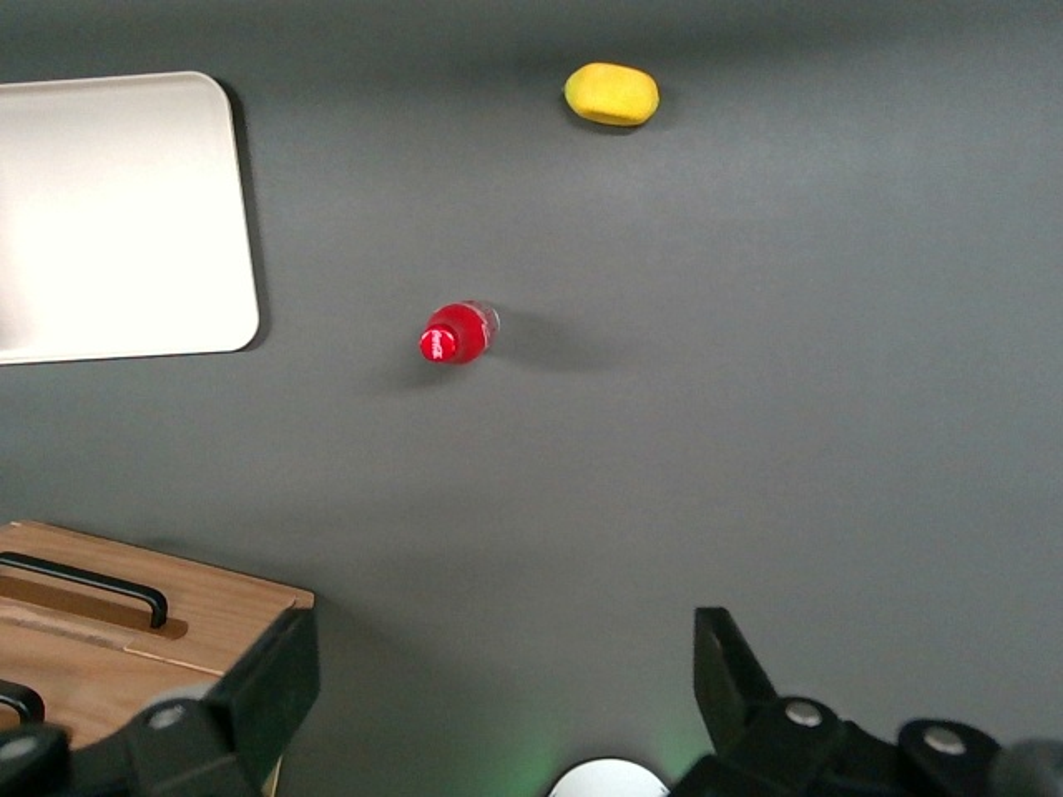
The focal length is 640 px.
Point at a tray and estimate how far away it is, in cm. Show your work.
Position in the image: (115, 215)
Edge pixels: (116, 77), (132, 357)
Span in pixels = √((132 − 116)² + (357 − 77)²) = 280 px
Physical span ≈ 27.2 cm
Distance = focal length × physical span ÷ span in pixels = 640 × 27.2 ÷ 280 = 62.2 cm
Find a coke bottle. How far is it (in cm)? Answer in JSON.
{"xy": [457, 332], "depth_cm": 48.7}
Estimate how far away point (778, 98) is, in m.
0.60
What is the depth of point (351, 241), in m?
0.64
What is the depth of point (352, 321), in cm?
65.0
